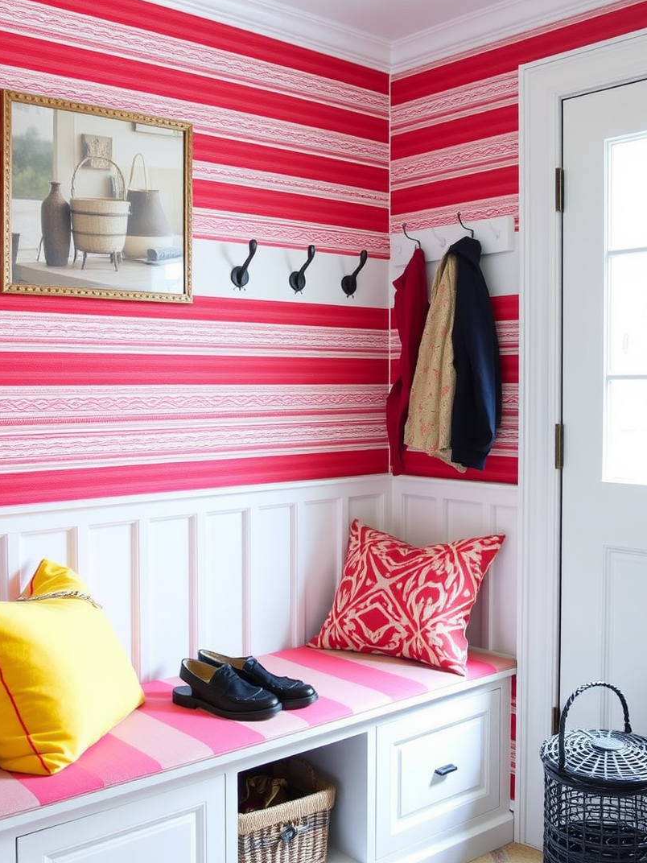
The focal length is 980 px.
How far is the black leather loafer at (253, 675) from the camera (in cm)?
252.5
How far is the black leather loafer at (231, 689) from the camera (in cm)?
241.8
